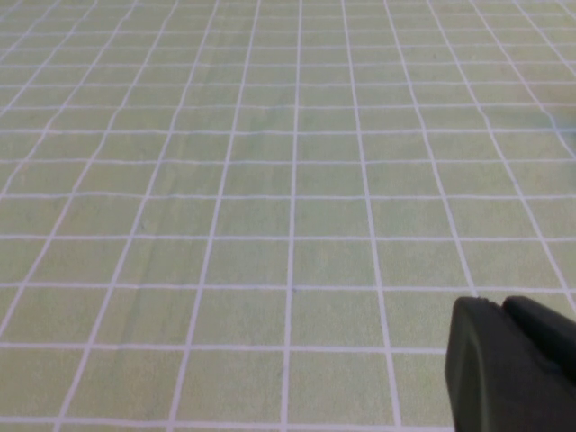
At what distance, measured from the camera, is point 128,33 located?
602mm

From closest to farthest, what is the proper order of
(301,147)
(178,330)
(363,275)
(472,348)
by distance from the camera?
(472,348) < (178,330) < (363,275) < (301,147)

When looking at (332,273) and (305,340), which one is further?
(332,273)

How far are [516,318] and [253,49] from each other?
50.5 centimetres

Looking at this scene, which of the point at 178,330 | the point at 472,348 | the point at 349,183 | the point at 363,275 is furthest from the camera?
the point at 349,183

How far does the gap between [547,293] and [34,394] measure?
0.27m

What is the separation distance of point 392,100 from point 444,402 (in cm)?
29.2

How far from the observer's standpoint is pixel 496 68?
0.51 meters

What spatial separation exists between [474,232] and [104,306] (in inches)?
8.76

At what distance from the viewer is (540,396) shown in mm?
75

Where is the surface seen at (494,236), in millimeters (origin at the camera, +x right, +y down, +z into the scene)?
(128, 8, 334)

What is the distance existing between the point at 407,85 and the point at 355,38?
119mm

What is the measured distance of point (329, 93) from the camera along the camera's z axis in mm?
485

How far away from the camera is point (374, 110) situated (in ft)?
1.50

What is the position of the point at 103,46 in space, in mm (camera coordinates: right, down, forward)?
(-192, -187, 578)

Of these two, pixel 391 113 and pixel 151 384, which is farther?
pixel 391 113

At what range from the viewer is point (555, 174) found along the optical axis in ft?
1.25

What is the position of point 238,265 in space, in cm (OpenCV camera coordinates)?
(-2.7, 2.5, 32.1)

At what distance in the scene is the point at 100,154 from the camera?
0.42 m

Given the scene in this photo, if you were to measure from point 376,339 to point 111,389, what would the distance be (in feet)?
0.43

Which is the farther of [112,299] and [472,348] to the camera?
[112,299]

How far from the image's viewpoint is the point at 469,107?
1.494ft

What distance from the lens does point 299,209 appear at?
14.17 inches
